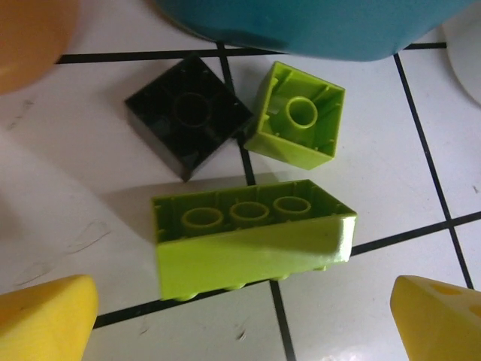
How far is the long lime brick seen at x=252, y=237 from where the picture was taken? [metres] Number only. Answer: 0.09
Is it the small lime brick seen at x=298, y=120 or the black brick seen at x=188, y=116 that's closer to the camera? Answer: black brick
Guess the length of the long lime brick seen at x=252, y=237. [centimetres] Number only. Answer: 6
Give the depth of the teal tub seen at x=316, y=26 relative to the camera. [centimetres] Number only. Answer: 11
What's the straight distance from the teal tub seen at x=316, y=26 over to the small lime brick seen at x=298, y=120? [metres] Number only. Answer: 0.04
